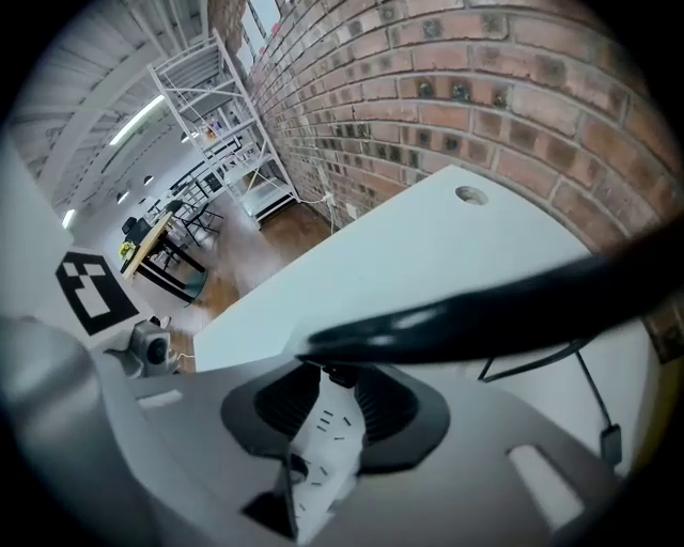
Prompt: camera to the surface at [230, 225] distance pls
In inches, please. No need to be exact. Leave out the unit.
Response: 81

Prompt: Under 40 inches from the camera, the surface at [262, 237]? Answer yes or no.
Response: no

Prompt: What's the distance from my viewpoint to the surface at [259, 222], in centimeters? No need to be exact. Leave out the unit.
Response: 173

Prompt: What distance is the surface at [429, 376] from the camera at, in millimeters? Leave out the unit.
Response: 118

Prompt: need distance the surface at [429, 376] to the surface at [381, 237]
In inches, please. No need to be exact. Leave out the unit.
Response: 7

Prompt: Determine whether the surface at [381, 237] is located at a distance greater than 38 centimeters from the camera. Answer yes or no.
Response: no

